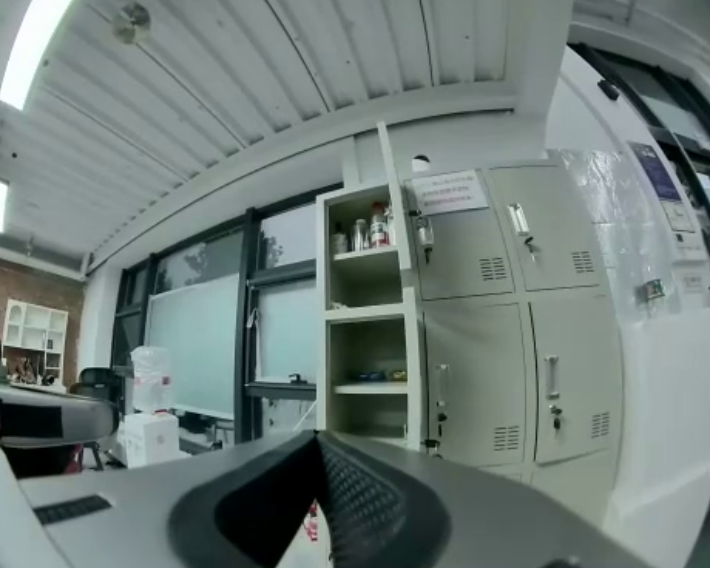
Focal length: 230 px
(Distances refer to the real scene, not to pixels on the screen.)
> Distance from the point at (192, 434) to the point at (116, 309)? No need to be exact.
~238 cm
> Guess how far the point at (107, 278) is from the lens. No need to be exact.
It's roughly 235 cm from the lens.
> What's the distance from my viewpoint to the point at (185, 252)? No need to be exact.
Roughly 226 cm from the viewpoint.
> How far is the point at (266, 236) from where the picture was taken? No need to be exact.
It's about 196 cm away.
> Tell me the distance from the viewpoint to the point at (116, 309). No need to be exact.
239 cm or so.
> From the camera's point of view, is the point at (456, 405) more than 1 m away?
No.
